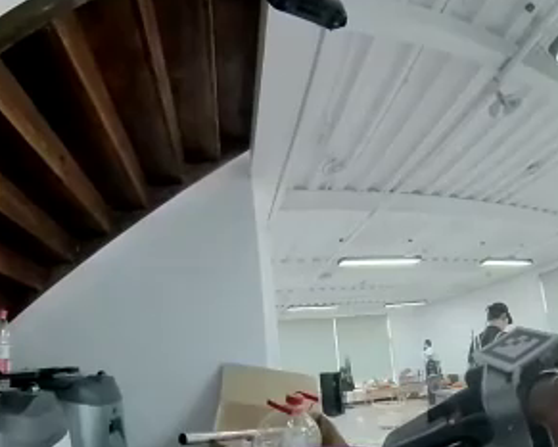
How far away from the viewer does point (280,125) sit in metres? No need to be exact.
Depth: 1.7 m.

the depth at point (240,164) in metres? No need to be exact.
The depth is 2.0 m.

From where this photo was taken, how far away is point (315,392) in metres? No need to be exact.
It's about 1.4 m away.

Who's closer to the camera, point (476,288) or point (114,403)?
The closer one is point (114,403).

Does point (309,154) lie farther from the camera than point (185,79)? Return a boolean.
true

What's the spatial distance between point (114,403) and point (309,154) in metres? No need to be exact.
About 2.1 m apart.

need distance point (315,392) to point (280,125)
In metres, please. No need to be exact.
Roughly 1.5 m in a straight line.

